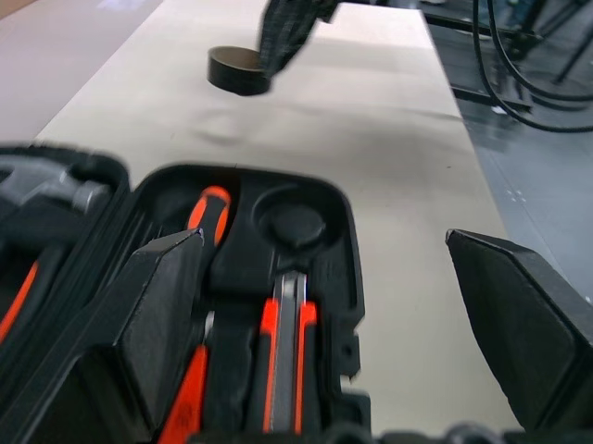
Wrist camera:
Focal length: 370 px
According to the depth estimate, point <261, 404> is 16.1 centimetres from the camera.
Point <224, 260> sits 20.7 centimetres from the camera.
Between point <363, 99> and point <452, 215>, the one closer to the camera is point <452, 215>.
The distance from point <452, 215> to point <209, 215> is 17.7 centimetres.
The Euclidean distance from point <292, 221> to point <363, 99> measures 20.3 centimetres.
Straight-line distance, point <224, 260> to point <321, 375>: 8.1 centimetres.
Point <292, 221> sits 23.5 centimetres from the camera.
